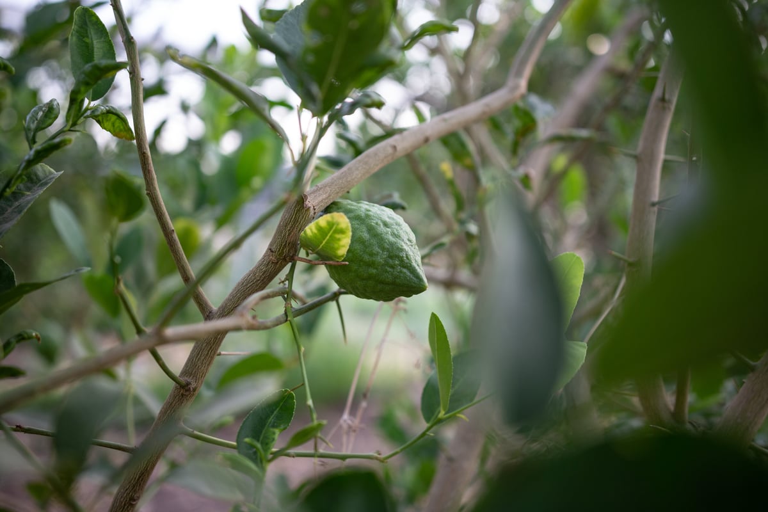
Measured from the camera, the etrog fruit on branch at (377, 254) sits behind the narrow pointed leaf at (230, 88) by 116 millimetres.
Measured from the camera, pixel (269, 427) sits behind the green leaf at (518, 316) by 156 millimetres.
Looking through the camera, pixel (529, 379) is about 226 millimetres away.
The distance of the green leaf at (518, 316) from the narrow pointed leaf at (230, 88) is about 200 millimetres.
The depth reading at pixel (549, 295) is 225 millimetres.
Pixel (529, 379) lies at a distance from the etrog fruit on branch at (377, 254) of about 230 millimetres.
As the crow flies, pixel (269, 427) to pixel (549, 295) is 224 millimetres.
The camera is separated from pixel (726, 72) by 211 millimetres.
